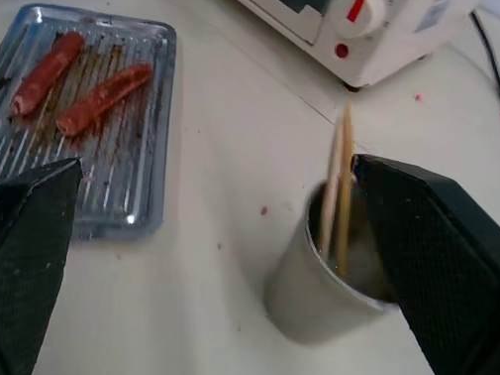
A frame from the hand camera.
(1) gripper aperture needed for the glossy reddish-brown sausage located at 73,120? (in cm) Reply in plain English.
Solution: To grasp the glossy reddish-brown sausage located at 73,120, the gripper must open about 1.9 centimeters.
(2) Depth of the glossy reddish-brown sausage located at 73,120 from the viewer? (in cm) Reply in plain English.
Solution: The depth of the glossy reddish-brown sausage located at 73,120 is 27.5 centimeters.
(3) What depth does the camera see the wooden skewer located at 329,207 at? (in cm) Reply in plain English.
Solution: The estimated depth of the wooden skewer located at 329,207 from the camera is 17.0 centimeters.
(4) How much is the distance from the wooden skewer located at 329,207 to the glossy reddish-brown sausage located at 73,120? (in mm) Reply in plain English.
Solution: A string stretched from the wooden skewer located at 329,207 to the glossy reddish-brown sausage located at 73,120 would measure 185 millimeters.
